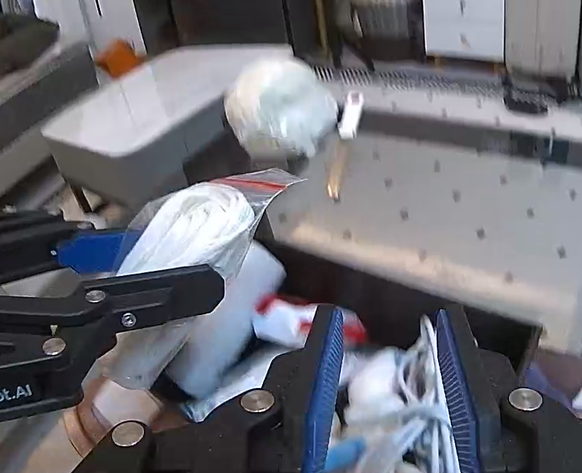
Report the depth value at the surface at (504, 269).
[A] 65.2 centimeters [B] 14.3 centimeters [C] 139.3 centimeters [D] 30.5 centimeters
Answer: [D] 30.5 centimeters
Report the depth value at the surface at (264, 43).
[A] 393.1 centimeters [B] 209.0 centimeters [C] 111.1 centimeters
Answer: [B] 209.0 centimeters
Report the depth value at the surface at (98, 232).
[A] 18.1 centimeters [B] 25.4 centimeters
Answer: [A] 18.1 centimeters
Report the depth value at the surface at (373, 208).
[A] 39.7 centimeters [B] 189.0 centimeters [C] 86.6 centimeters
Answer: [A] 39.7 centimeters
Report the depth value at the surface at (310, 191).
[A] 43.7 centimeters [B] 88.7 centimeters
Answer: [A] 43.7 centimeters
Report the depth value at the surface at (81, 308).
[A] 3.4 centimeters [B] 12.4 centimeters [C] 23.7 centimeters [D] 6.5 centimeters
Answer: [B] 12.4 centimeters
